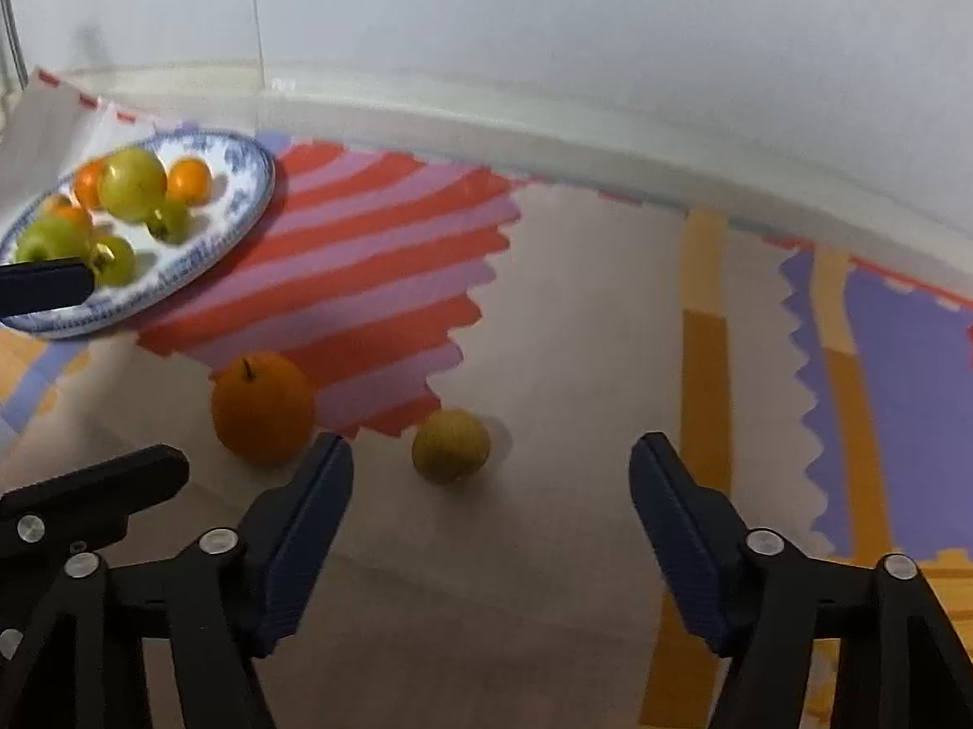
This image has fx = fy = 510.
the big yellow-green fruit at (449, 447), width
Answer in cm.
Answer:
Roughly 2.8 centimeters
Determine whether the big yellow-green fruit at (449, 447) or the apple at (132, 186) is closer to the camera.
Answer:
The big yellow-green fruit
